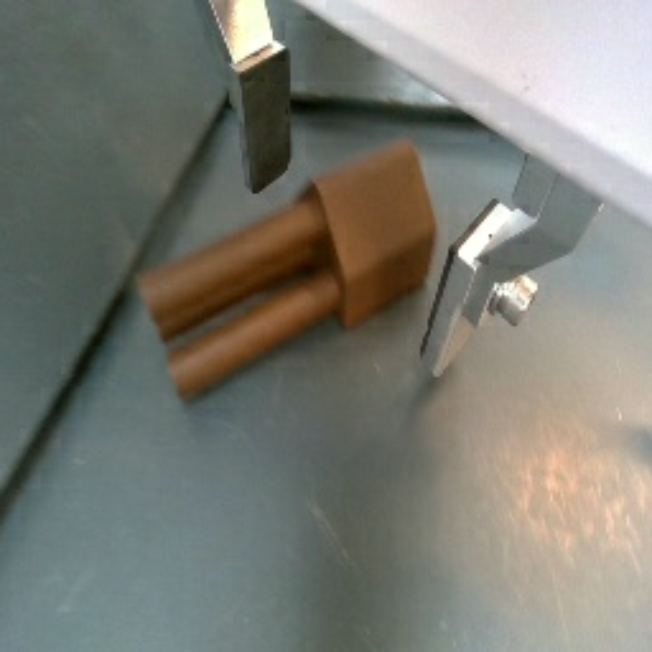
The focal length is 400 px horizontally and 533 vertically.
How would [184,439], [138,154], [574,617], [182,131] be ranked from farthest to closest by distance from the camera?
1. [182,131]
2. [138,154]
3. [184,439]
4. [574,617]

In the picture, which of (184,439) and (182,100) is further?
(182,100)

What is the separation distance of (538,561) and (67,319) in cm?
15.7

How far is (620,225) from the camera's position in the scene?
0.18 metres

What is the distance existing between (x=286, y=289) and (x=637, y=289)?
14.0 cm

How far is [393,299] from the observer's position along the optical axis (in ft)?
0.51

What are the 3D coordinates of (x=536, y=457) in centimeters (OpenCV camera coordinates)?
(6.7, 3.0, 12.2)

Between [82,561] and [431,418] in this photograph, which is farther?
[431,418]

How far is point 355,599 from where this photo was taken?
0.339 ft

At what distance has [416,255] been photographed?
0.481ft

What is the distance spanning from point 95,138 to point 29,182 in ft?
0.10

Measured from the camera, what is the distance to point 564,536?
11.0 centimetres

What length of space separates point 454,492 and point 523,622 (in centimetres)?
2.9

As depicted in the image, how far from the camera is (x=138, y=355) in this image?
146 millimetres

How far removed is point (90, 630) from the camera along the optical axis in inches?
3.97

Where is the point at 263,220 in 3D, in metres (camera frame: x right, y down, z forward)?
(-0.018, -0.027, 0.133)

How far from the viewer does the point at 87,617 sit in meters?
0.10

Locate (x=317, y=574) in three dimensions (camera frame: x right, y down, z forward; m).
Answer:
(0.000, 0.049, 0.107)

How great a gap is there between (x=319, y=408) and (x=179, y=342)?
0.06m

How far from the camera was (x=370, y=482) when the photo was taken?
4.70 inches

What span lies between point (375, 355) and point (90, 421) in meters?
0.10

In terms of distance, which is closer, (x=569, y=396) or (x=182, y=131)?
(x=569, y=396)

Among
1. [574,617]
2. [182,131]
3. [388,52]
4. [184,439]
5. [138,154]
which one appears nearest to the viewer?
[388,52]
